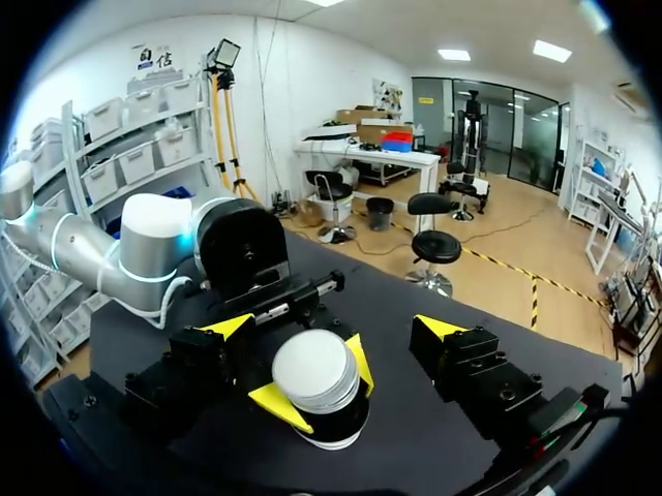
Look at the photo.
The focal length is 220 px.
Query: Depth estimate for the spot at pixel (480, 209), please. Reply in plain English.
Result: The distance between the lens and the spot at pixel (480, 209) is 236.9 cm.
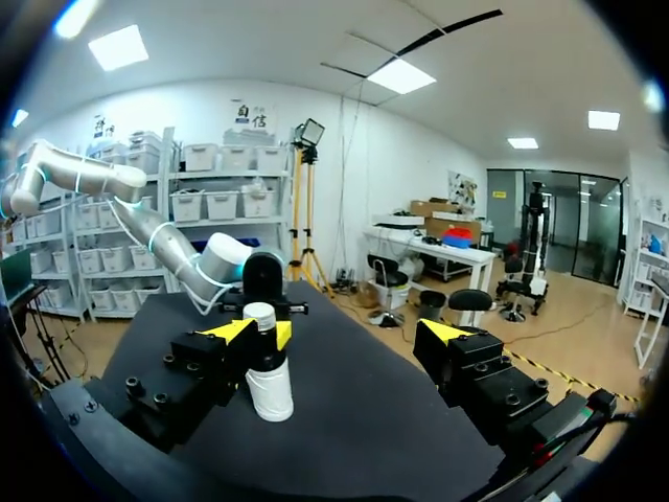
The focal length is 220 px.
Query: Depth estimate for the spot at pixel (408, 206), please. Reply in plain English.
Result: The distance between the lens and the spot at pixel (408, 206) is 337.7 cm.
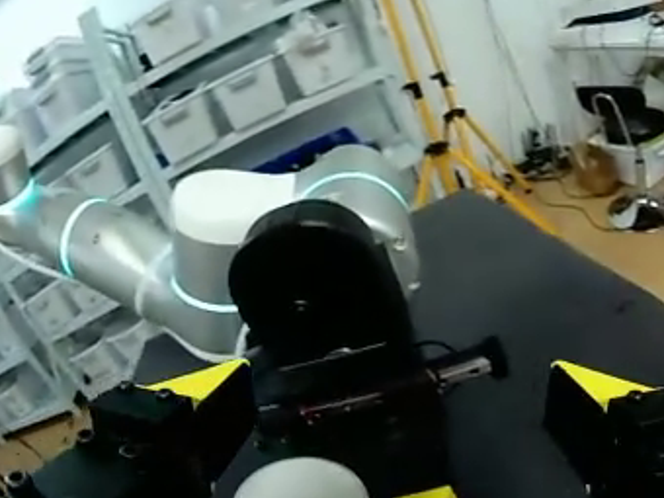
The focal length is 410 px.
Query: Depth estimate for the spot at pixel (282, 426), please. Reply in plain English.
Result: The distance between the lens and the spot at pixel (282, 426) is 17.7 cm.
